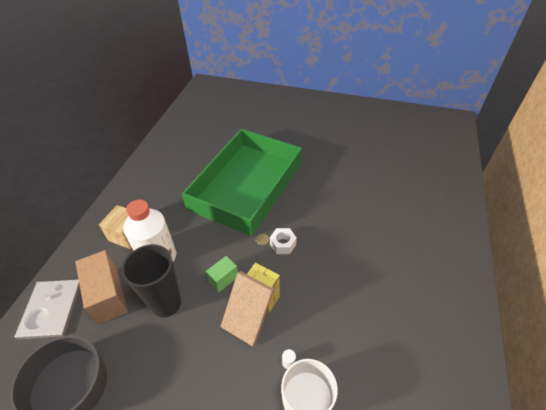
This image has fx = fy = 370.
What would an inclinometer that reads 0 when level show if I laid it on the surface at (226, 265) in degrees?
0

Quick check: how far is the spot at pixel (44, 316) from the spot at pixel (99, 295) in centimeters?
11.4

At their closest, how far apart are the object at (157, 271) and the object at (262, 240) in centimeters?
15.2

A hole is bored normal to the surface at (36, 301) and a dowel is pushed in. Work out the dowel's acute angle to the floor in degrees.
90

